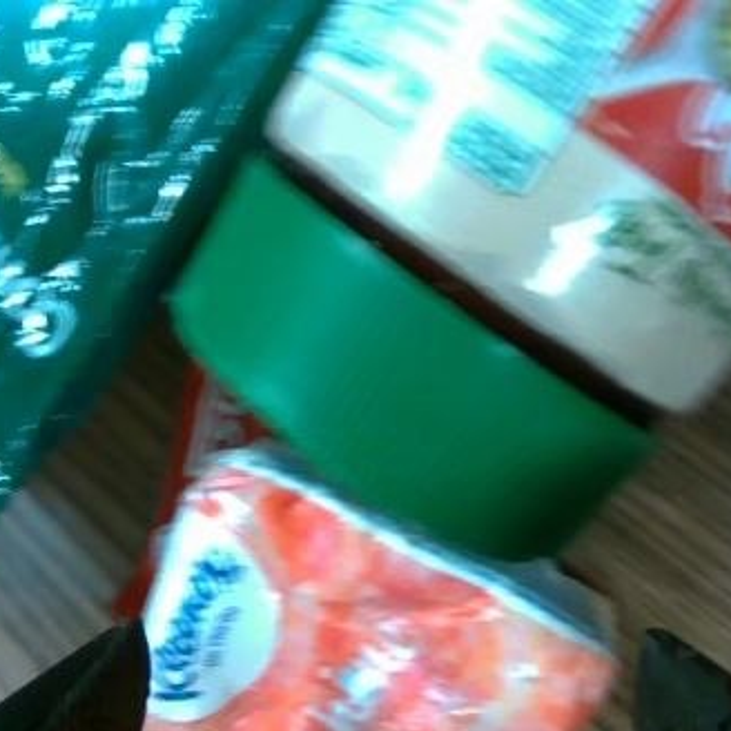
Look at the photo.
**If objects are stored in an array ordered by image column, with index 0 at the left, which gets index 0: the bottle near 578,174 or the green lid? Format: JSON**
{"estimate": "the green lid"}

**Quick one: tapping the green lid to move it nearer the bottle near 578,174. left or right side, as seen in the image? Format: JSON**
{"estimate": "left"}

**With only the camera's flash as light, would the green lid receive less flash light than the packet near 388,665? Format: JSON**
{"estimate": "no"}

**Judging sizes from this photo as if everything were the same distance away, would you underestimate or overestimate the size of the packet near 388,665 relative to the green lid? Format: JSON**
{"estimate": "underestimate"}

